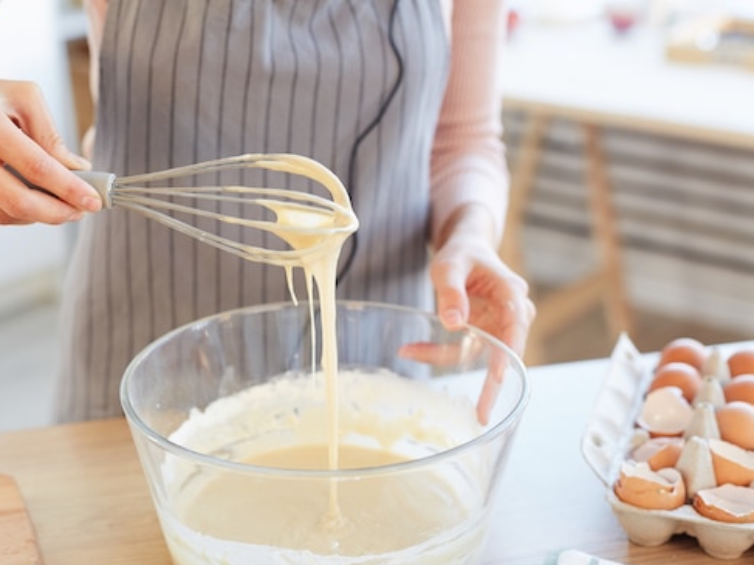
Q: What is the depth value of the bowl rim, in mm? Roughly is fine.
A: Around 1070 millimeters
Q: The brown egg at <651, 486> — depth, in mm? Roughly is fine.
A: Around 1172 millimeters
Q: How far apart are the bowl rim at <330, 472> and pixel <172, 359> in real space, point to point, in mm? Roughly is fine.
A: Around 239 millimeters
Q: Camera distance of pixel <703, 531>, in mm? Roughly is fine.
A: Around 1164 millimeters
